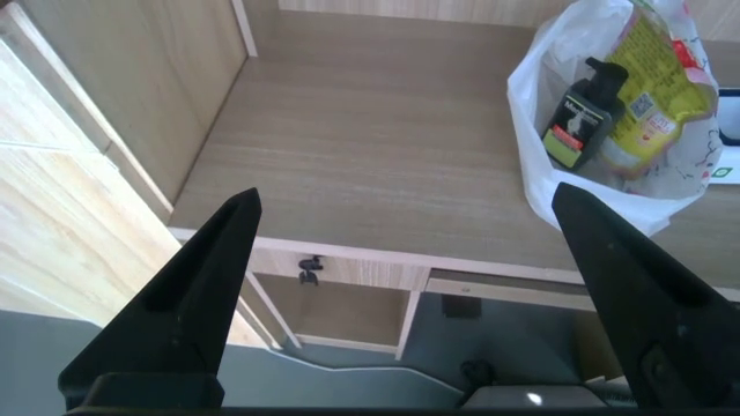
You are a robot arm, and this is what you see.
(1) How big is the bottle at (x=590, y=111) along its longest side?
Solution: It's 12.3cm long.
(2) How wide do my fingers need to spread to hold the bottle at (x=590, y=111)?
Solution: It measures about 6.1cm.
